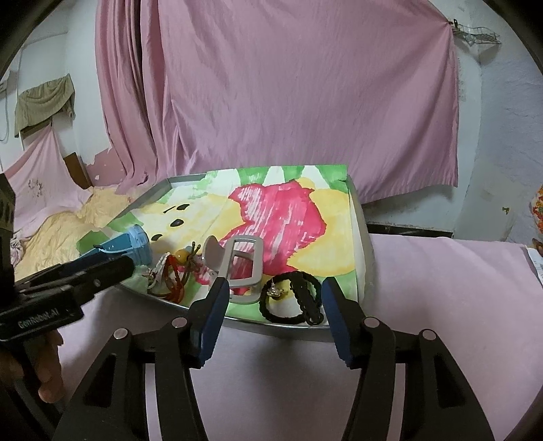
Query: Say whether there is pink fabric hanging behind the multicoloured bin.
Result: Yes, pink fabric is hanging behind the bin.
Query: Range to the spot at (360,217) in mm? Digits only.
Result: 212
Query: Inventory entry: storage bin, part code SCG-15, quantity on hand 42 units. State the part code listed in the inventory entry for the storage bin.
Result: The part code listed is SCG-15.
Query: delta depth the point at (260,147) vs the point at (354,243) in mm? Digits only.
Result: 673
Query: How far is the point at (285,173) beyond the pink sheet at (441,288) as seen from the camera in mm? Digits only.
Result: 171
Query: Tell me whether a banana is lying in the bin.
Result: No, there is no banana in the bin.
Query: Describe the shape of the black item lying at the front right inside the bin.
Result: It is a ring-like loop with a short straight piece at one side.
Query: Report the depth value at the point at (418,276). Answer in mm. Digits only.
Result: 169
